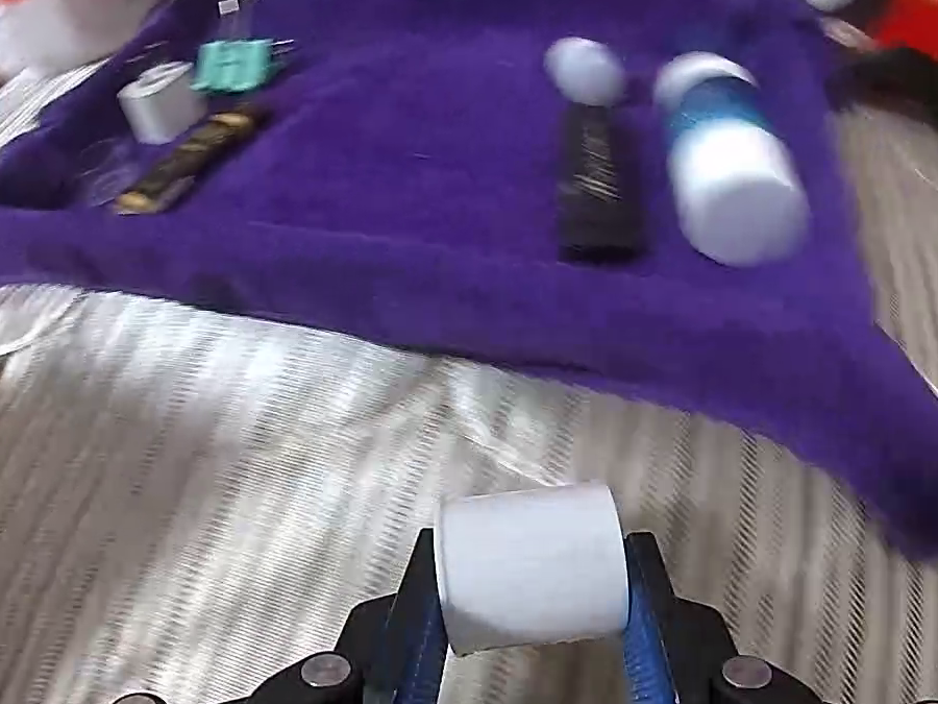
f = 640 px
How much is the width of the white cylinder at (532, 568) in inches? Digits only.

1.2

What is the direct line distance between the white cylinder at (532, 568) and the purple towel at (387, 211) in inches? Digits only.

5.7

